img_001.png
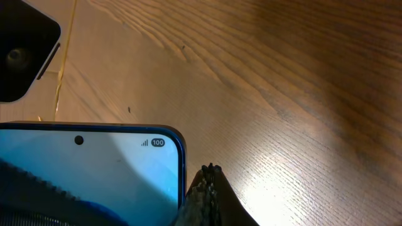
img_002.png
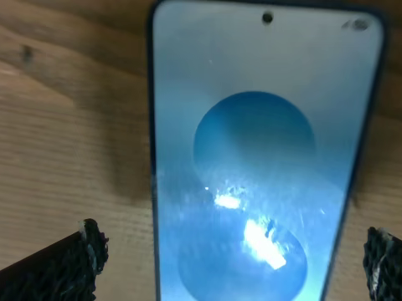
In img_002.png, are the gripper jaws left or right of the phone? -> left
